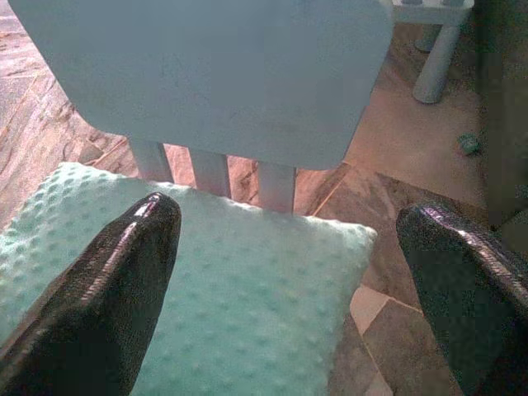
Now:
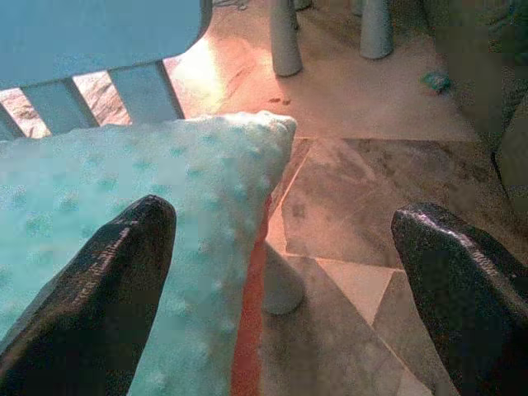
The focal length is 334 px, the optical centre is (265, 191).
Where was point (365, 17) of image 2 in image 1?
[427, 66]
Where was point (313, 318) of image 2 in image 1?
hidden
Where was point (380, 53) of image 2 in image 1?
[430, 99]
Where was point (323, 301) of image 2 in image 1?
hidden
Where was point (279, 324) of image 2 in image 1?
hidden
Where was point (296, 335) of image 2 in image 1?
hidden
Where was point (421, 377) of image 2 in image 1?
[388, 380]
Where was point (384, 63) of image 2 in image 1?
[430, 110]
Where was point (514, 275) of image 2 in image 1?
on the gripper
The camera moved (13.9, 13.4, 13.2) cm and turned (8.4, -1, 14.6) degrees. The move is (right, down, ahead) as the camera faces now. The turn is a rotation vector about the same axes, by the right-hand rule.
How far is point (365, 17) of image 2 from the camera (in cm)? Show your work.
Same point in image 1: (427, 66)
Lens distortion: small
With the camera's turn undone = (427, 66) rotated by (-8.4, 1, -14.6) degrees = (397, 83)
Shift in y = 83 − 17 = 66 px
Pixels from centre = 83 − 191 = -108 px
Depth = (focal length × move down − pixels from centre × move ahead) / shift = (334 × 13.4 − (-108) × 13.2) / 66 = (4475.6 − (-1425.6)) / 66 = 5901.2 / 66 = 89.4 cm
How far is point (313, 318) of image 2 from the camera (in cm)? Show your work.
Same point in image 1: hidden, so can't triangulate
Depth ≈ 58.7 cm
